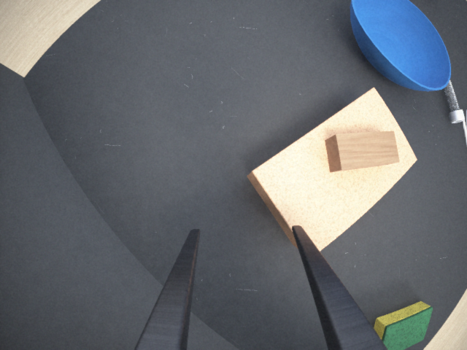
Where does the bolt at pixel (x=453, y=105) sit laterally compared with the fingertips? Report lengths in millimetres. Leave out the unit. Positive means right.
371

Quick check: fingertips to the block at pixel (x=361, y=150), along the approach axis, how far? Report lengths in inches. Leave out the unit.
1.4

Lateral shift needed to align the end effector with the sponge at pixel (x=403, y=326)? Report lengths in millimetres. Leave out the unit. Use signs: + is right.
230

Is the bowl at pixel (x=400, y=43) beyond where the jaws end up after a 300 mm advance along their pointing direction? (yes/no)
No

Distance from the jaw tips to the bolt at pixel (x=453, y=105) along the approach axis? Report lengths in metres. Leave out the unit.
0.140

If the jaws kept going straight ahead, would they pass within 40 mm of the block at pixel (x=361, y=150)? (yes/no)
No

